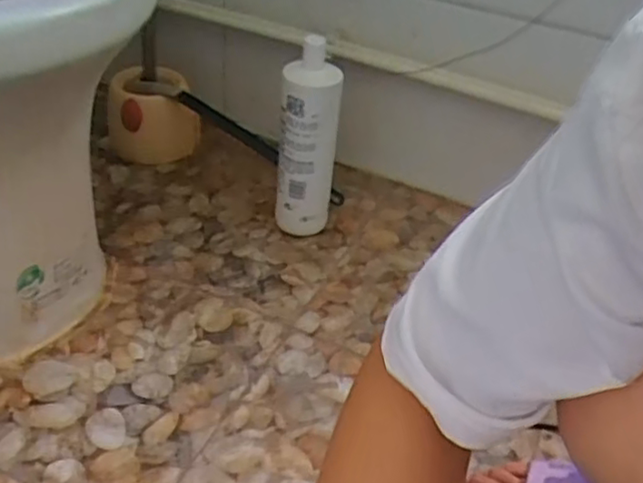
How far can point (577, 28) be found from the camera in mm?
1104

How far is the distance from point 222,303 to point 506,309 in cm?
60.7

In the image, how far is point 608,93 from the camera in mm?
227

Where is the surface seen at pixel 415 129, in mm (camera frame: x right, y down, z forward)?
(143, -170, 1011)

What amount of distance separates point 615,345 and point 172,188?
86.2cm

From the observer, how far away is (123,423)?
2.226 ft

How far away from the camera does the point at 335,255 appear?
93.0 cm

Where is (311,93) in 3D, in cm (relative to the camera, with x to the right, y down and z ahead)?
(-1.3, -17.9, 80.5)

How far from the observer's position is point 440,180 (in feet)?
3.761

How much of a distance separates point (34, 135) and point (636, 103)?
52.8cm

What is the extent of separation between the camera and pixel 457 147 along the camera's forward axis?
1.111m

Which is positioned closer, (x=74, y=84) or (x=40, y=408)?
(x=74, y=84)

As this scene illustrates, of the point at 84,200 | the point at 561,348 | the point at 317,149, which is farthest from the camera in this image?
the point at 317,149

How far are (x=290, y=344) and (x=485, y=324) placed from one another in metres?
0.535

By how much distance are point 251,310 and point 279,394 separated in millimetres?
137

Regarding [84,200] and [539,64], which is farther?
[539,64]

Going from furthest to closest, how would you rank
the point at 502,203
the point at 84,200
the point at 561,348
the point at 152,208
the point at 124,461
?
the point at 152,208
the point at 84,200
the point at 124,461
the point at 502,203
the point at 561,348

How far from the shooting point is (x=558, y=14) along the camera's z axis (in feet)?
3.525

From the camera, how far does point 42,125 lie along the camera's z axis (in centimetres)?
59.1

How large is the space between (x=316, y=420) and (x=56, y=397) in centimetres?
27.4

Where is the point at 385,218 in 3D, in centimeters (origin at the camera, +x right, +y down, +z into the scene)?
(9.8, -3.6, 102.1)

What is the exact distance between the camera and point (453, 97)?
102.0cm
